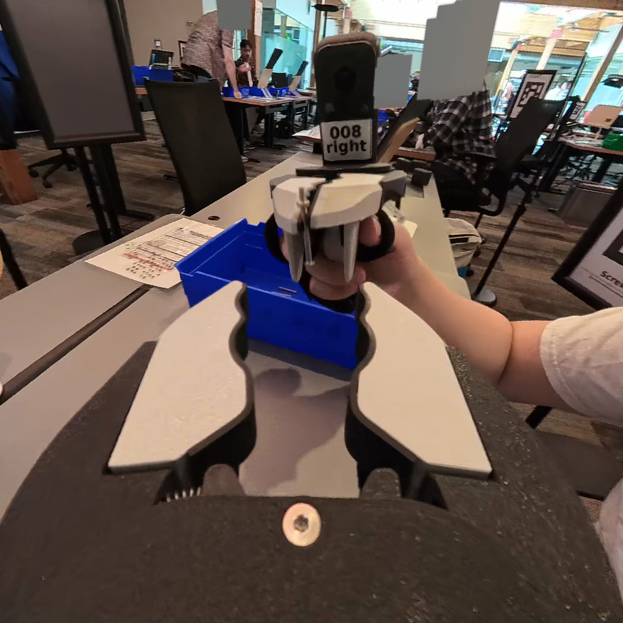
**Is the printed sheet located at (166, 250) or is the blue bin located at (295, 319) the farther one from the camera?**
the printed sheet

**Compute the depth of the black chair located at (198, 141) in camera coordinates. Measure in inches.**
46.5 in

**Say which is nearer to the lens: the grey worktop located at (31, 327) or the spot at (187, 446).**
the spot at (187, 446)

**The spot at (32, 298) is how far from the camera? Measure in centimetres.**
49.2 cm

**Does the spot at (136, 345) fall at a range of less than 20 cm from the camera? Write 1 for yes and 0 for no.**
0

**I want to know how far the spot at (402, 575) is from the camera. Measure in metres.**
0.046 m

